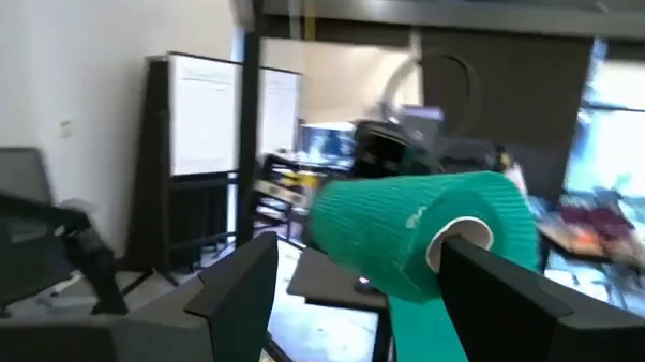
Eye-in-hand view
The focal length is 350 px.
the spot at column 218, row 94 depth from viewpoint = 260cm.
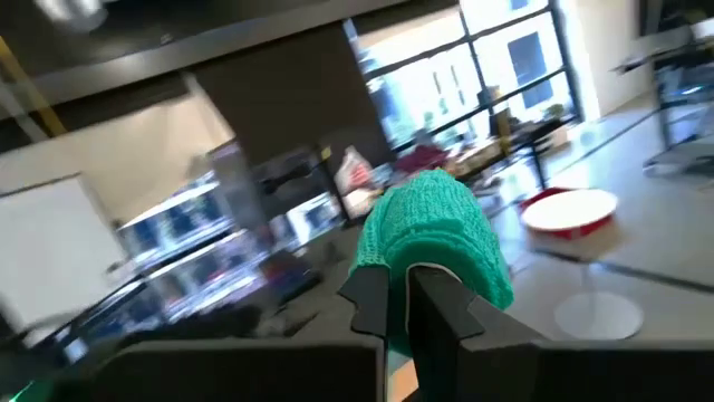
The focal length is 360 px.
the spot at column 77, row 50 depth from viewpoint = 259cm.
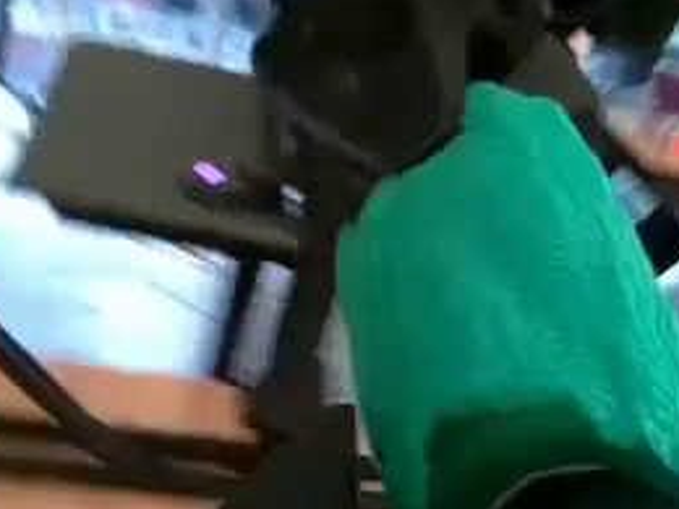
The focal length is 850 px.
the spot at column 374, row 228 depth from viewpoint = 11cm.
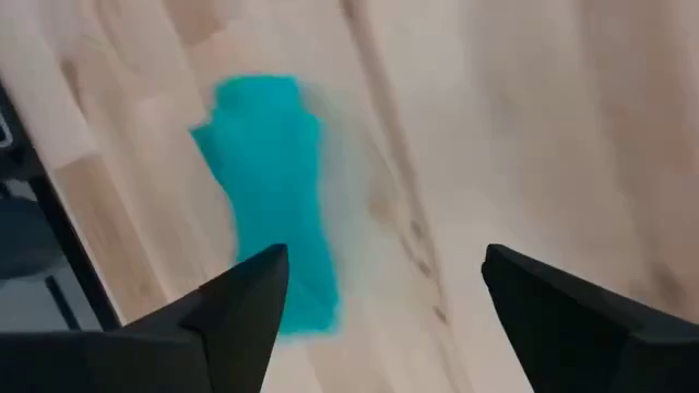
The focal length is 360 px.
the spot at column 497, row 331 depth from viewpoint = 17cm.
